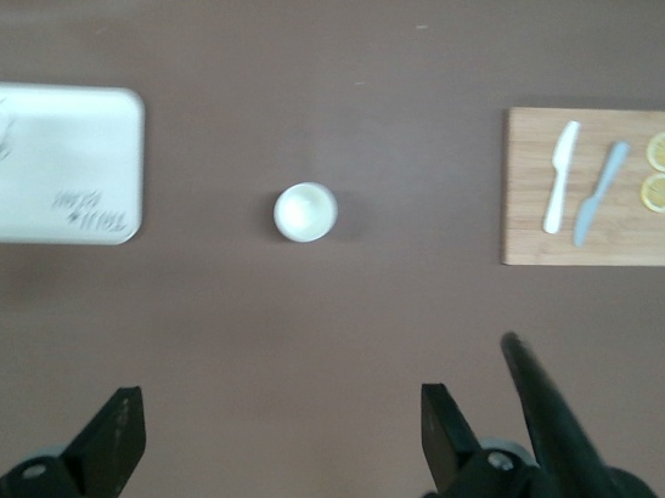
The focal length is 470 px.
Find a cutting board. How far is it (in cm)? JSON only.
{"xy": [627, 236], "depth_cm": 72.2}
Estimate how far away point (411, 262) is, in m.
0.719
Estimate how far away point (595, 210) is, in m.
0.715
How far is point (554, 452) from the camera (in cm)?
10.0
